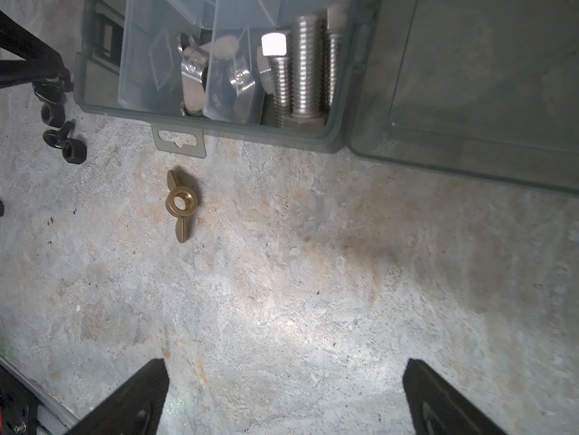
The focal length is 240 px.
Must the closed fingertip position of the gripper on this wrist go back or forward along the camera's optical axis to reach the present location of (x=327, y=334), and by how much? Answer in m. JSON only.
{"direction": "forward", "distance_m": 0.076}

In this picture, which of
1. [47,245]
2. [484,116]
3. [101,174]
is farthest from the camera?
[47,245]

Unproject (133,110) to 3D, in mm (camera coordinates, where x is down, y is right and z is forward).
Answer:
(-65, -102, 161)

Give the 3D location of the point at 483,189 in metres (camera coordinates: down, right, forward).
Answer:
(-0.014, 0.105, 0.135)

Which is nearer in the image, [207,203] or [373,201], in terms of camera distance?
[373,201]

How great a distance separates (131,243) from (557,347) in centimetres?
31.8

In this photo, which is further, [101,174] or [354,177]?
[101,174]

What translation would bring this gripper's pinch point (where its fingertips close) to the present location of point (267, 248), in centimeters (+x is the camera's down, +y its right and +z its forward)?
(-3.3, -1.4, 9.2)

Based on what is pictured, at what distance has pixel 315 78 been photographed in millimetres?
131

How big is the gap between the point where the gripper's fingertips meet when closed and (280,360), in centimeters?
10.1

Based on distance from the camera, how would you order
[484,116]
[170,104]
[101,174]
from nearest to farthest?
[484,116], [170,104], [101,174]

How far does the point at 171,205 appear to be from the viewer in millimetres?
186

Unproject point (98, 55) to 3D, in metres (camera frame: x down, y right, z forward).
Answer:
(-0.114, -0.145, 0.189)

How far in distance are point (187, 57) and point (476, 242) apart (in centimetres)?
20.4

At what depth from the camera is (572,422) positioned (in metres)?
0.121

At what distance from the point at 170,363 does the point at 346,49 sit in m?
0.266

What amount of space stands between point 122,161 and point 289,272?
0.648ft

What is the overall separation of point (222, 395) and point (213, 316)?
0.211 feet

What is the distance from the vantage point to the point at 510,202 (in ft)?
0.431

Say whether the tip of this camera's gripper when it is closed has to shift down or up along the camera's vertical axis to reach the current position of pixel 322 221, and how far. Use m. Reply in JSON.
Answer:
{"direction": "up", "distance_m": 0.052}

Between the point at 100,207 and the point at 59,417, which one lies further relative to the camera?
the point at 59,417

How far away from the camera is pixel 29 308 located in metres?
0.317

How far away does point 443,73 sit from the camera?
0.141 metres

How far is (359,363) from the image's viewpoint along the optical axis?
0.159 metres

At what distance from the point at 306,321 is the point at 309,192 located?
8.6 centimetres

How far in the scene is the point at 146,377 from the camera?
0.078 meters

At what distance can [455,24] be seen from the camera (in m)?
0.139
